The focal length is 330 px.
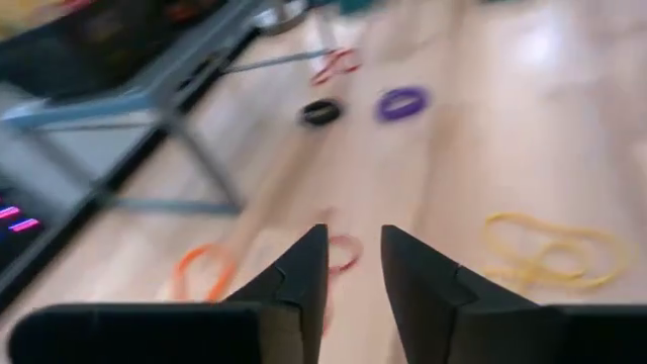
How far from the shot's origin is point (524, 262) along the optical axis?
0.200 meters

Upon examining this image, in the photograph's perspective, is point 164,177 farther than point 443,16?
No

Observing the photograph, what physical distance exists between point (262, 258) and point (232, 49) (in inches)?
19.22

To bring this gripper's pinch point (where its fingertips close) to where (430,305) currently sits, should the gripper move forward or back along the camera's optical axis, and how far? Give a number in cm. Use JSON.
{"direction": "back", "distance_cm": 4.2}

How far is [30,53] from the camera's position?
0.241 meters

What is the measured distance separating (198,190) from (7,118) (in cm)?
18.5

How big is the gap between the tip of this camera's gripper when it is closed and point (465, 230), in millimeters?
147

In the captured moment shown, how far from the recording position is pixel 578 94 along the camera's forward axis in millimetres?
278

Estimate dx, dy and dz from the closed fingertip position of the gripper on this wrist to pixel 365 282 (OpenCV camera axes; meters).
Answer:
(0.017, 0.048, 0.115)

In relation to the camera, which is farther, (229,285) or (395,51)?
(395,51)

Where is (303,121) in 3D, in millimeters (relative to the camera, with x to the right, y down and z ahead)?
(-26, -74, 387)

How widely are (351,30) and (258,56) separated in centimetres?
17.6

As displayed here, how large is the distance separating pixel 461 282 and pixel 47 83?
0.347m

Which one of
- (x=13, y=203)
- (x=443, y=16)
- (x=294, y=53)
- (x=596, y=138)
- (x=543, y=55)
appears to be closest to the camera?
(x=596, y=138)

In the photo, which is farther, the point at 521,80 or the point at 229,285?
the point at 521,80

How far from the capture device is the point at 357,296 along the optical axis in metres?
0.220

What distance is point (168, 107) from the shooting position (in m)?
0.240

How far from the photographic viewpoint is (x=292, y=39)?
0.590m

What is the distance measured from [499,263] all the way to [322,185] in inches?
6.24

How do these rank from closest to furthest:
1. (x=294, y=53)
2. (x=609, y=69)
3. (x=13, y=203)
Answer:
(x=609, y=69) → (x=13, y=203) → (x=294, y=53)

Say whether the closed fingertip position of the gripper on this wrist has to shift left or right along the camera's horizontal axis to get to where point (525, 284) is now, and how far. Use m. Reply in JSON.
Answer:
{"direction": "right", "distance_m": 0.107}

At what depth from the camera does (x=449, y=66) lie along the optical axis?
14.63 inches

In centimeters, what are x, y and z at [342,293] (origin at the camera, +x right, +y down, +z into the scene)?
(1.1, 7.5, 22.5)

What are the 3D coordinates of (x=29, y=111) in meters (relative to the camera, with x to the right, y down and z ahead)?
(-0.269, -0.067, 0.294)

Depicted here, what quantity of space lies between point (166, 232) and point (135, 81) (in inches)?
6.06

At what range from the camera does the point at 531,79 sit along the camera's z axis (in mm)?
311

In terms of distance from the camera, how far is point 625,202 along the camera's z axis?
20.4 centimetres
